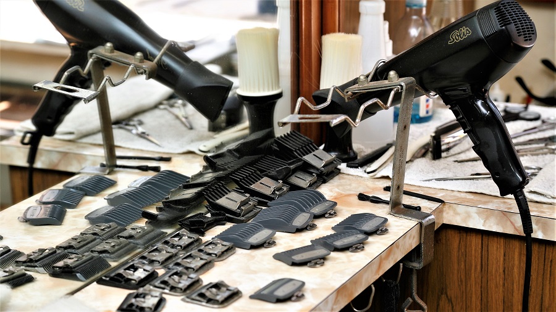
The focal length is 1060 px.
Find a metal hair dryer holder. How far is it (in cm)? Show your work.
Location: (398, 150)
Endpoints: (354, 86), (432, 259)
Apparent size = √((432 − 354)² + (259 − 86)²) = 190 px
True size ≈ 21.9 cm
Distance = focal length × true size / apparent size = 1060 × 21.9 / 190 = 122.2 cm
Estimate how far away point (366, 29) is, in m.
1.456
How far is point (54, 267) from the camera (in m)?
1.067
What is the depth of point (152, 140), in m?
1.370
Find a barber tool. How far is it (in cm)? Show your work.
Location: (336, 74)
Endpoints: (338, 158), (340, 32)
Apparent size = √((340 − 338)² + (158 − 32)²) = 126 px
True size ≈ 16.4 cm
Distance = focal length × true size / apparent size = 1060 × 16.4 / 126 = 138.0 cm
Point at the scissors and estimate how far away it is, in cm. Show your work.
Location: (487, 174)
Endpoints: (424, 180), (541, 168)
Apparent size = √((541 − 424)² + (180 − 168)²) = 118 px
True size ≈ 15.2 cm
Distance = focal length × true size / apparent size = 1060 × 15.2 / 118 = 136.5 cm
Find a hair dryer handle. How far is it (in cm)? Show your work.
Location: (490, 140)
Endpoints: (466, 97), (518, 190)
Apparent size = √((518 − 466)² + (190 − 97)²) = 107 px
True size ≈ 12.3 cm
Distance = focal length × true size / apparent size = 1060 × 12.3 / 107 = 121.9 cm
